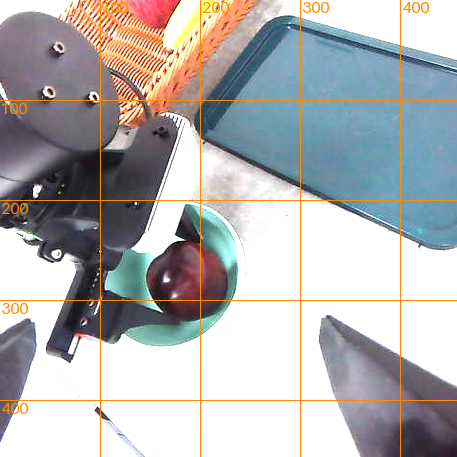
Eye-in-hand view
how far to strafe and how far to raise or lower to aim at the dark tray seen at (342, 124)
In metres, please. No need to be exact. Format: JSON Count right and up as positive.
{"right_m": 0.15, "up_m": 0.02}
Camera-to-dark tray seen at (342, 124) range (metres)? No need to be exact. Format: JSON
{"answer_m": 0.39}
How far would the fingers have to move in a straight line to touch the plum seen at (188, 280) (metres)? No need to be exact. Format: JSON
{"answer_m": 0.19}
